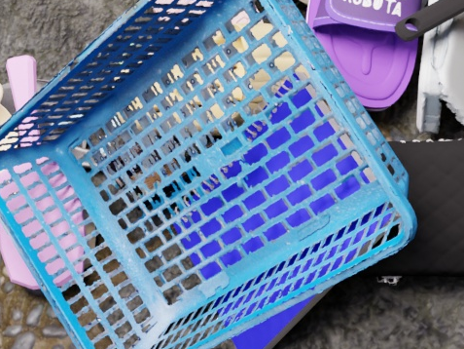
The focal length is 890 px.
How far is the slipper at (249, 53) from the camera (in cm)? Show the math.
Opposite edges: (127, 108), (321, 96)
Real size across the view ≈ 18.9 cm
Size in pixels = √((321 - 127)² + (108 - 96)²) = 194 px
Depth = focal length × real size / size in pixels = 890 × 18.9 / 194 = 86.7 cm
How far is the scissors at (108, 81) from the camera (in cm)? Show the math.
Opposite edges: (39, 142), (179, 32)
Real size across the view ≈ 18.9 cm
Size in pixels = √((179 - 39)² + (142 - 32)²) = 178 px
Depth = focal length × real size / size in pixels = 890 × 18.9 / 178 = 94.5 cm
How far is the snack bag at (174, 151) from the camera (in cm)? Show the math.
Opposite edges: (99, 164), (240, 164)
Real size across the view ≈ 14.0 cm
Size in pixels = 240 - 99 = 141 px
Depth = focal length × real size / size in pixels = 890 × 14.0 / 141 = 88.4 cm
